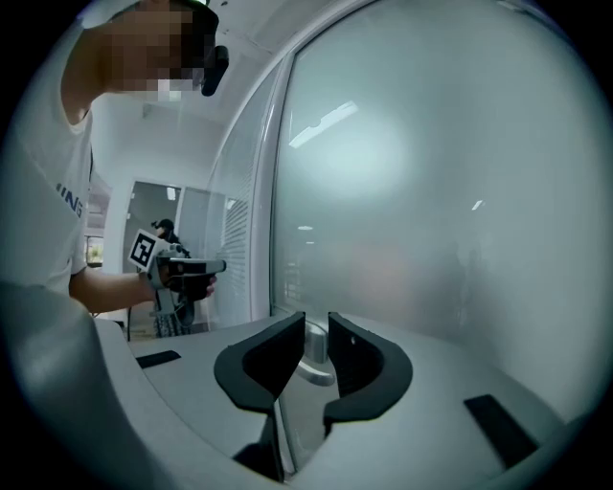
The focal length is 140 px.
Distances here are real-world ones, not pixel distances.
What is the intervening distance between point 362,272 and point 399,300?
59 millimetres

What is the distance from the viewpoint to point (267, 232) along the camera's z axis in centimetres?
33.8

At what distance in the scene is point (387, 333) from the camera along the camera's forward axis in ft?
0.487

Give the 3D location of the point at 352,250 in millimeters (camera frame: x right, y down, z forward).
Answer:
(61, 11, 200)

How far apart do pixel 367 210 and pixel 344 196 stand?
0.047 m

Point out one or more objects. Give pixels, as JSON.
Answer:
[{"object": "handle", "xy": [315, 357]}]

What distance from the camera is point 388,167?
168mm

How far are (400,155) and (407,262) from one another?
13.9 cm

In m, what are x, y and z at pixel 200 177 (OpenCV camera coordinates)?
(-1.758, -1.053, 1.884)

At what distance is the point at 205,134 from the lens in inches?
70.66

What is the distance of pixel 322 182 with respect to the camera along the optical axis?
0.836 feet

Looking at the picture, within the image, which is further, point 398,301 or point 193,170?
point 193,170

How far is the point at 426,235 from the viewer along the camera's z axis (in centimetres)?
13.3

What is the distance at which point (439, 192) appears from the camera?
0.403 feet

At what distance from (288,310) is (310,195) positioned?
244 millimetres

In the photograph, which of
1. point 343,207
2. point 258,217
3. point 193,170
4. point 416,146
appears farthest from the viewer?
point 193,170

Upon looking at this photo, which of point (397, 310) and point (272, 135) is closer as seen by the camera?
point (397, 310)

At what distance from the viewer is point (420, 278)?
13.4 centimetres
